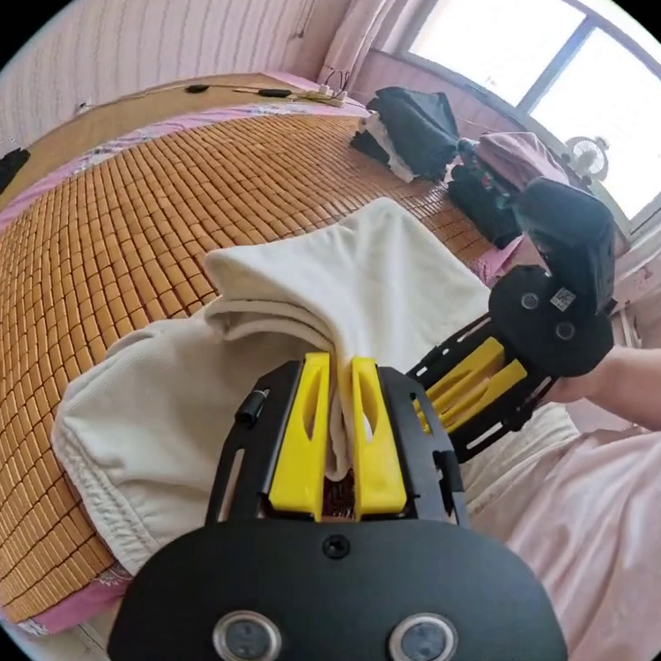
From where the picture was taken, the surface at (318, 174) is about 55.6 cm away.
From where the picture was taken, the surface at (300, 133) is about 67.2 cm away.
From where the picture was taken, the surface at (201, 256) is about 35.5 cm away.
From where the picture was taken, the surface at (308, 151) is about 61.4 cm away.
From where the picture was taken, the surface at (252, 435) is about 7.5 cm away.
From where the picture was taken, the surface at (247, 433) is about 7.6 cm away.
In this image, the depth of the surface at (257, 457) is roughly 6.8 cm.
